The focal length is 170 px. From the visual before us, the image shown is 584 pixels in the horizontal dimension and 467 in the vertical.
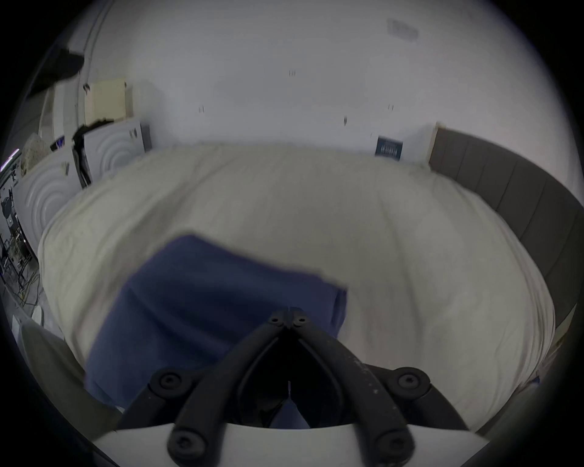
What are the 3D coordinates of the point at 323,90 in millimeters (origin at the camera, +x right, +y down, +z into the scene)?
(184, -839, 768)

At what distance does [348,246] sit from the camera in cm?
23.5

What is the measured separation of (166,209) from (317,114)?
97.4 centimetres

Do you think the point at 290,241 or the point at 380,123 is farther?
the point at 380,123

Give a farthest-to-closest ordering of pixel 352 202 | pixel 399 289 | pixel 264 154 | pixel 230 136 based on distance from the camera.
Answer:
pixel 230 136, pixel 264 154, pixel 352 202, pixel 399 289

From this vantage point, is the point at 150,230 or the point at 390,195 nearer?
the point at 150,230

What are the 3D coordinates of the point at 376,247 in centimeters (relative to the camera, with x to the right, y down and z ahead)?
(12.4, 2.0, 23.5)

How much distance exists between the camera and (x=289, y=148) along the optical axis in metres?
0.75

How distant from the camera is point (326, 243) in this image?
0.24 meters

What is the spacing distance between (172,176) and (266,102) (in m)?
0.80

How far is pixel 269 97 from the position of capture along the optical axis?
836 millimetres

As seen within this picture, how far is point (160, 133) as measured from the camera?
1018mm

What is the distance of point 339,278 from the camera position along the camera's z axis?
0.633 feet

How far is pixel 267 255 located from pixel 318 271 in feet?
0.22

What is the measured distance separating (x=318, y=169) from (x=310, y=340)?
1.563ft

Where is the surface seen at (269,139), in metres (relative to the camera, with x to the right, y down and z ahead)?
(-0.149, -0.608, 1.001)

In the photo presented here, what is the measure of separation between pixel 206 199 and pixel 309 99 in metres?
0.92

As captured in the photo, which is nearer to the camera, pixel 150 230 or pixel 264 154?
pixel 150 230

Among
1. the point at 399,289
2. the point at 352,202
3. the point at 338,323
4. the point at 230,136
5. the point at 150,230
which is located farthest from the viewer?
the point at 230,136

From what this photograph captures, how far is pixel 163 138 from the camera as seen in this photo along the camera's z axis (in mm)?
1043

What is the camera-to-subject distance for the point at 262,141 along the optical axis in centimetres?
101.4

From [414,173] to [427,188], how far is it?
0.18 meters

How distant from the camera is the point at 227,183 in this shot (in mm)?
373
